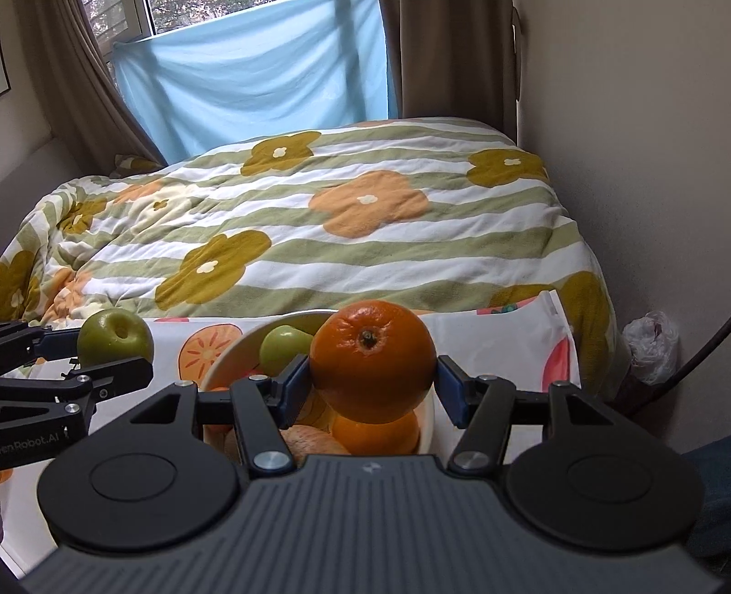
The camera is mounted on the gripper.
Is the separation between the spot at [374, 227] and the camera under 310 millimeters? (Y/N)
N
which of the plastic bag near [651, 347] and the spot at [340, 517] does the camera see from farther away
the plastic bag near [651, 347]
So how far away from us is the held green apple near [114, 336] in this picture?
150 millimeters
How far off is the spot at [277, 564] from whoever took this picture?
33 millimeters
how far is the plastic bag near [651, 347] from the held green apple near [114, 336] in real life
825 millimeters
What is the distance between the spot at [277, 564] and the spot at [340, 517], measured point to point?
13 millimeters
Can you tell how far the spot at [291, 147] is from the camera?
1079 millimeters
